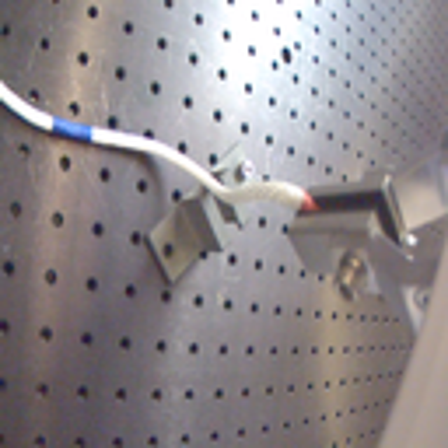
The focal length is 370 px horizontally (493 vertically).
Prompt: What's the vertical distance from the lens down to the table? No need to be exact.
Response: Roughly 8 inches

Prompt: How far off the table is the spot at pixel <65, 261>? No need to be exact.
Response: Roughly 0 inches

